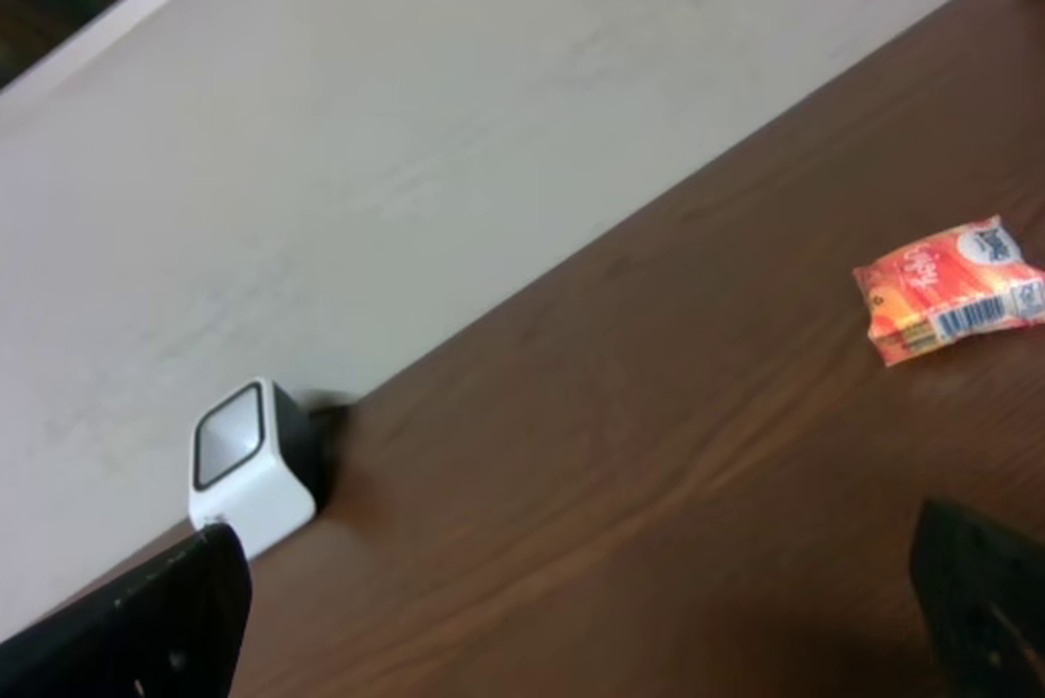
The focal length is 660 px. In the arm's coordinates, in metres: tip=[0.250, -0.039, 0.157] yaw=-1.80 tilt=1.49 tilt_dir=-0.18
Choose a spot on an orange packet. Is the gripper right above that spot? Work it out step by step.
Orange packet: at (952, 289)
Where the gripper would land: below the picture
Error right in the picture ≈ 0.119 m
Error up in the picture ≈ 0.197 m
Picture right, in the arm's axes = (cos(yaw), sin(yaw)) = (cos(-1.80), sin(-1.80)) = (-0.227, -0.974)
Picture up, in the arm's axes = (-sin(yaw), cos(yaw)) = (0.974, -0.227)
Move = error right × picture right + error up × picture up = 0.119 × (-0.227, -0.974) + 0.197 × (0.974, -0.227) = (0.165, -0.161) m
Goal = tip + move = (0.250, -0.039) + (0.165, -0.161) = (0.415, -0.200) m
Length of the move = √(0.165² + (-0.161)²) = 0.231 m
Lined up (within 0.02 m)? 0.231 ≥ 0.02, so no
